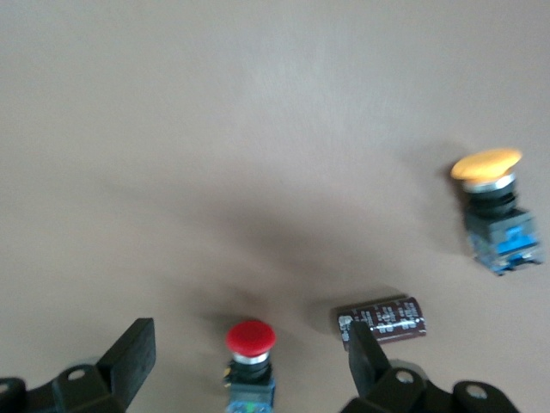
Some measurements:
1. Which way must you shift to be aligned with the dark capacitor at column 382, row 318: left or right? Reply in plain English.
Relative to the end effector, the dark capacitor at column 382, row 318 falls on the right.
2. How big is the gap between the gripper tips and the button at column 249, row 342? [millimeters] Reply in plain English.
The button at column 249, row 342 lies roughly 98 millimeters from the fingertips.
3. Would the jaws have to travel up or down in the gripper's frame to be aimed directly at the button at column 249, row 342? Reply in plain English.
For pointing at the button at column 249, row 342, the required vertical shift in the gripper's frame is down.
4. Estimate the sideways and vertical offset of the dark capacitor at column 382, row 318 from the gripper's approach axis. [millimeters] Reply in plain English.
Aligning the claw with the dark capacitor at column 382, row 318 in gripper coordinates takes 90 millimeters to the right and 32 millimeters down.
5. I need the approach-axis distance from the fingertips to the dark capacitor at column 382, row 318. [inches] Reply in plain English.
Along where the gripper points, the separation between its tips and the dark capacitor at column 382, row 318 is 3.1 inches.
